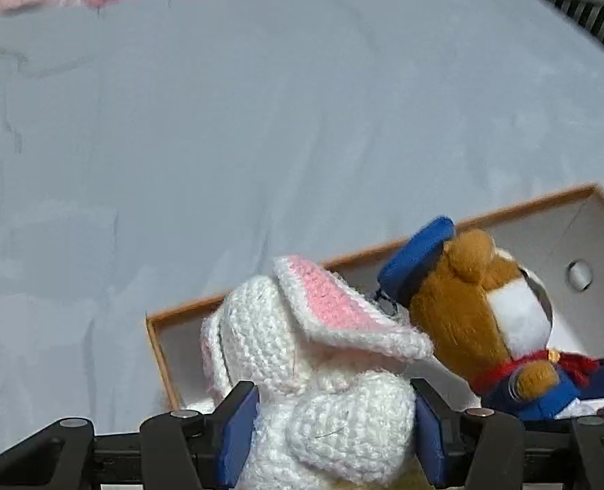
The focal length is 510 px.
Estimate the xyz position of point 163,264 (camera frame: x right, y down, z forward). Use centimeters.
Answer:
(-10.8, 1.4, 38.6)

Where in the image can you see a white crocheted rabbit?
(325, 395)

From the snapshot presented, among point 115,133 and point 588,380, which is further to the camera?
point 115,133

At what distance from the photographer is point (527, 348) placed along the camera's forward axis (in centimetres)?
18.2

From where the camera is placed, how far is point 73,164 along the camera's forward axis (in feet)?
1.488

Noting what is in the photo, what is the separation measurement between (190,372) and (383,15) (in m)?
0.663

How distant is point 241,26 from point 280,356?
605 mm

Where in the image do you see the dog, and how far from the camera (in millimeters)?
[475,313], 188 millimeters

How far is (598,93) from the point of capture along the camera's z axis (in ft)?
2.166

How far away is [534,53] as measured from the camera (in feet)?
2.341

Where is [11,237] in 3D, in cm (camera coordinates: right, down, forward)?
(-25.3, -0.9, 39.1)

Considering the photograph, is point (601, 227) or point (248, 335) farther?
point (601, 227)

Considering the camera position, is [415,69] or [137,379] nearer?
[137,379]

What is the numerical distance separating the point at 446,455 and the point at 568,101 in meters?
0.676

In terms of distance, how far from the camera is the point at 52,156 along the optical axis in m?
0.461

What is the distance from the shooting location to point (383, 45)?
2.146 ft

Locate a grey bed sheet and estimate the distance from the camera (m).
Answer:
(230, 102), 0.534 m

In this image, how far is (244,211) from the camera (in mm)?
428

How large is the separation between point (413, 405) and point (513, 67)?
2.215 feet

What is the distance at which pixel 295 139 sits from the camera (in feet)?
1.636
